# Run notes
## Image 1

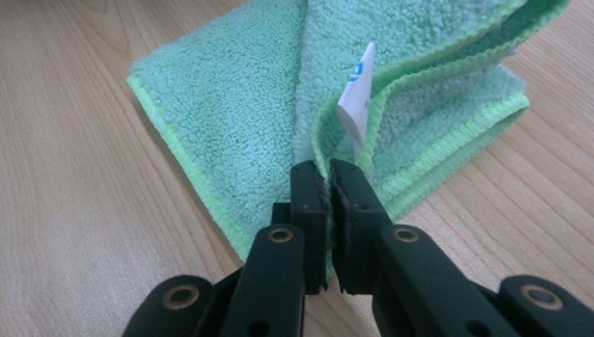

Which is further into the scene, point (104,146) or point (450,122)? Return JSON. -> {"value": "point (104,146)"}
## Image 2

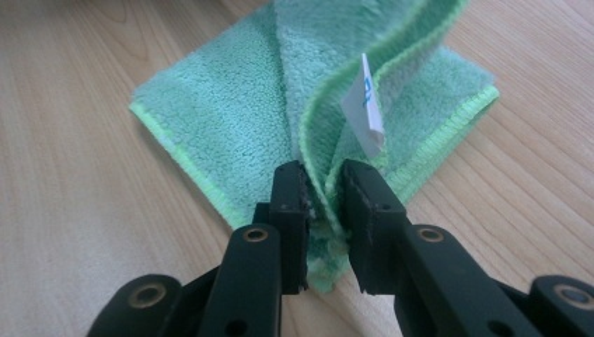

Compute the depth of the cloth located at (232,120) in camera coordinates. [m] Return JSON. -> {"value_m": 0.133}
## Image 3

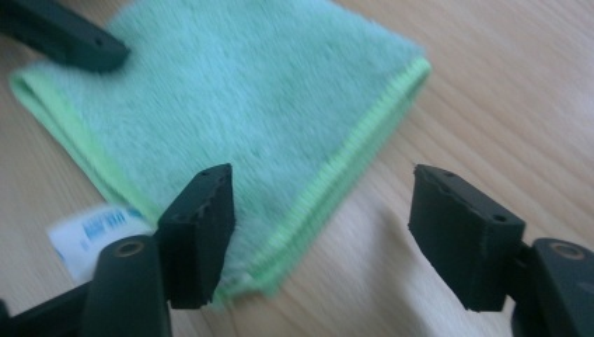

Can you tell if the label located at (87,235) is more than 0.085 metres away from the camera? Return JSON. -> {"value": true}
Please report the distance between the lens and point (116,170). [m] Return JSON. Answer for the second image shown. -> {"value_m": 0.141}
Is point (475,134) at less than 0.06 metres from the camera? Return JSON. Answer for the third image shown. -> {"value": false}
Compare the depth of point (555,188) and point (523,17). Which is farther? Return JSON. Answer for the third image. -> {"value": "point (523,17)"}
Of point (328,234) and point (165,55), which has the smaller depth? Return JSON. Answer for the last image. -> {"value": "point (328,234)"}
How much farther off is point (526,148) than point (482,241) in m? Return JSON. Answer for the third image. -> {"value_m": 0.065}
